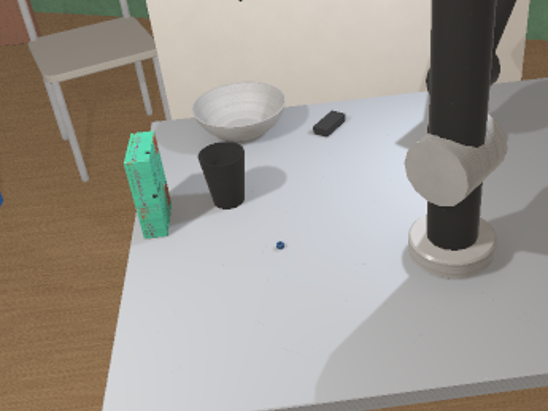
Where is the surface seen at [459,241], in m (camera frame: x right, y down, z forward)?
(0.283, 0.056, 1.068)

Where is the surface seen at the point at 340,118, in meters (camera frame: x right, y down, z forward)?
(0.139, -0.183, 1.475)

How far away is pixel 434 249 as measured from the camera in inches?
42.68

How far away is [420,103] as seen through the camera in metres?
1.53

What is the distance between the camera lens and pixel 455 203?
994 mm

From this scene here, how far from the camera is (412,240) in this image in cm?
110.8

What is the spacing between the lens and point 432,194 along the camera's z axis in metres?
1.01

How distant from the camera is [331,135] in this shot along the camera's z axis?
1.46 metres

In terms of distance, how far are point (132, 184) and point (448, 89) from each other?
539 millimetres

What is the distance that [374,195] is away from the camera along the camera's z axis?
1.27m

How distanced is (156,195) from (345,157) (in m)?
0.39

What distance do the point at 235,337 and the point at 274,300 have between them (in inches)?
3.46

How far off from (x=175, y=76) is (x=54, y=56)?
1.05 m

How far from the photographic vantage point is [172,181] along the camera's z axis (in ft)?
4.53

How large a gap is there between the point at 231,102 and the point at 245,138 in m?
0.15

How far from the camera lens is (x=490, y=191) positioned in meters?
1.25

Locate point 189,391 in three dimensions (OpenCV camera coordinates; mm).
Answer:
(-112, 249, 964)
